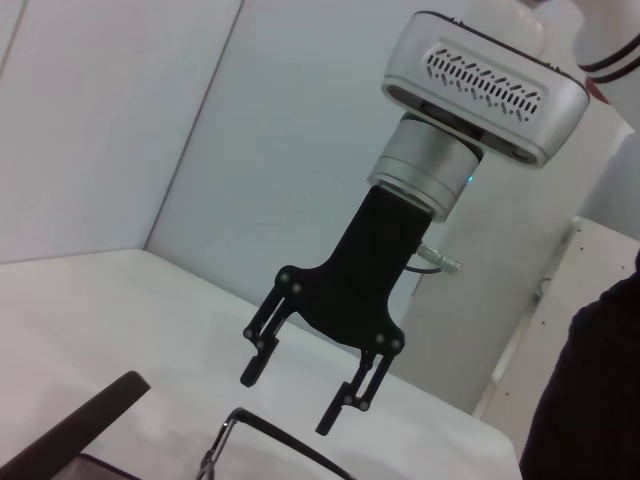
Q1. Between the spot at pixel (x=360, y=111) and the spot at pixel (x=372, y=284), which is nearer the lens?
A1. The spot at pixel (x=372, y=284)

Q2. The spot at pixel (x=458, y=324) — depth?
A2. Around 1909 millimetres

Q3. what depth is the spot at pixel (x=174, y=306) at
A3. Around 734 millimetres

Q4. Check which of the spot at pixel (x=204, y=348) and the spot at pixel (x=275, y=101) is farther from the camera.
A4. The spot at pixel (x=275, y=101)

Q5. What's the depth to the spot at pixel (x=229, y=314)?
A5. Around 795 millimetres

